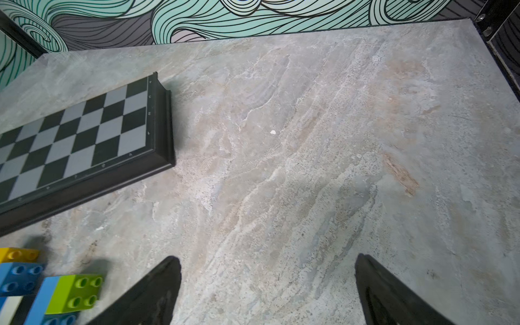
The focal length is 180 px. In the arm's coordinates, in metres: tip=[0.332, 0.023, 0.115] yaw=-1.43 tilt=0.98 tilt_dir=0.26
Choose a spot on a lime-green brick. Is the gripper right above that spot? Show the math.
Lime-green brick: pixel (74, 296)
Spot straight below the gripper: (284, 266)
Offset right in the image ≈ -0.218 m
Offset up in the image ≈ -0.027 m
Image right, in the arm's axes = (cos(yaw), sin(yaw)) = (cos(-1.43), sin(-1.43)) = (0.140, -0.990)
Image up, in the arm's axes = (-sin(yaw), cos(yaw)) = (0.990, 0.140)
Move = offset right × image right + offset up × image up = -0.218 × (0.140, -0.990) + (-0.027) × (0.990, 0.140) = (-0.057, 0.212) m
Goal = tip + move = (0.332, 0.023) + (-0.057, 0.212) = (0.275, 0.235) m
Length of the move = √((-0.057)² + 0.212²) = 0.220 m
Lined up (within 0.02 m)? 0.220 ≥ 0.02, so no
